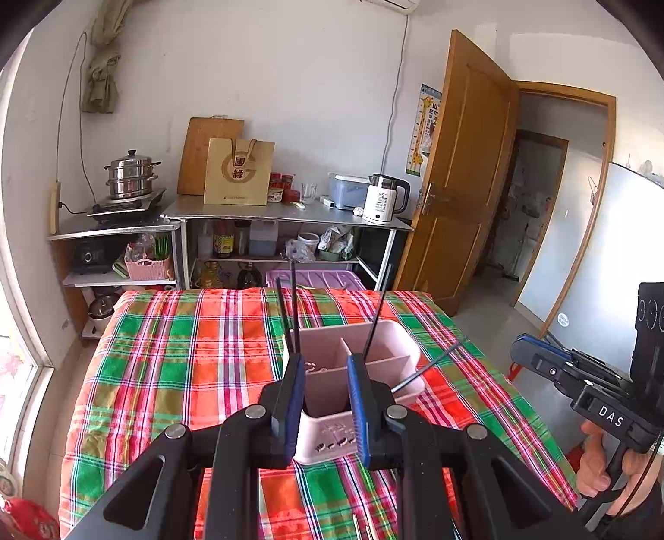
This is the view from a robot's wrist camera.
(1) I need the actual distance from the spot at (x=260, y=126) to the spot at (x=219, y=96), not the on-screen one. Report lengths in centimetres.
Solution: 30.9
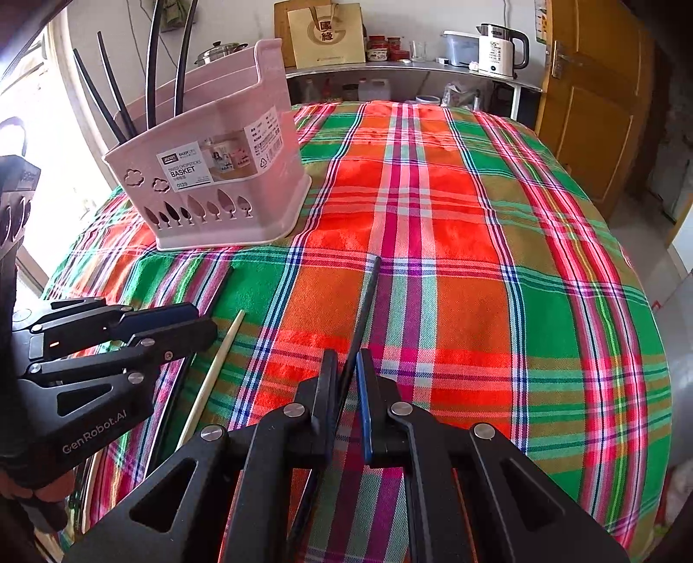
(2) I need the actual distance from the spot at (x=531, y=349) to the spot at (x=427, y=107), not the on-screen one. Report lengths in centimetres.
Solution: 40.7
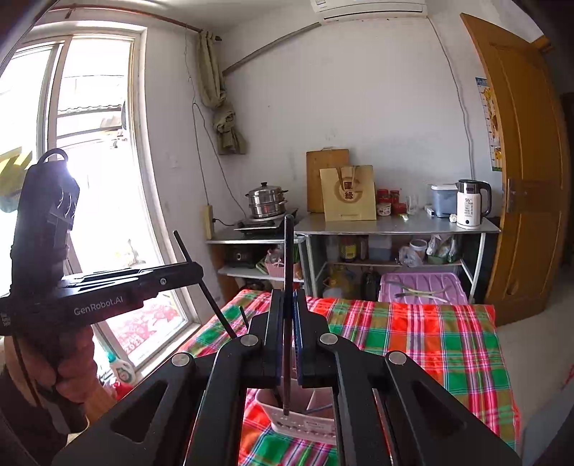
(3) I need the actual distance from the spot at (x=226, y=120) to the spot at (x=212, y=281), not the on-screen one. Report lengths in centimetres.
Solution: 123.2
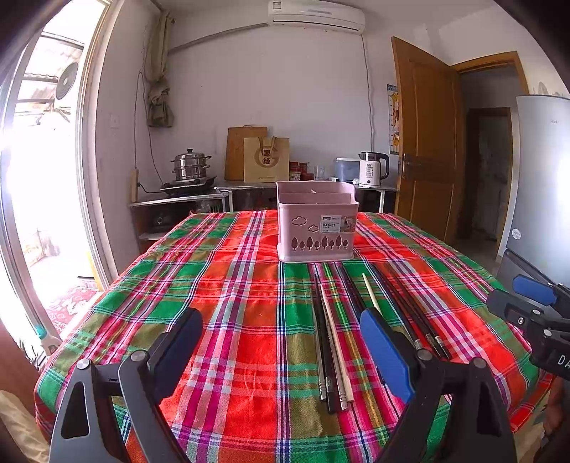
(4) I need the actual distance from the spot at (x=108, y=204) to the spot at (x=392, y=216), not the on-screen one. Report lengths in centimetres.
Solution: 149.3
